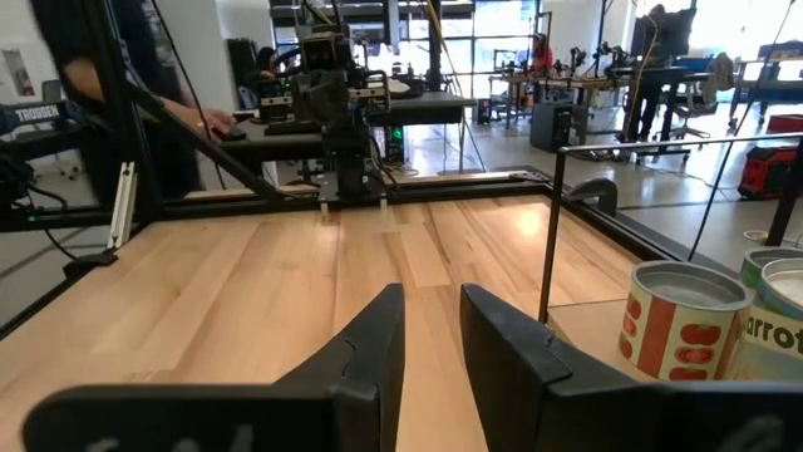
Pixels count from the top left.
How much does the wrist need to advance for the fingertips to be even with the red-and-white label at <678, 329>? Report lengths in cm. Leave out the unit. 11.6
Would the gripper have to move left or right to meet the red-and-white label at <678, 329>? right
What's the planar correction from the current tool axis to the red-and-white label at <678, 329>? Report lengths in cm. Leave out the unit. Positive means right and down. (16.2, 9.0)
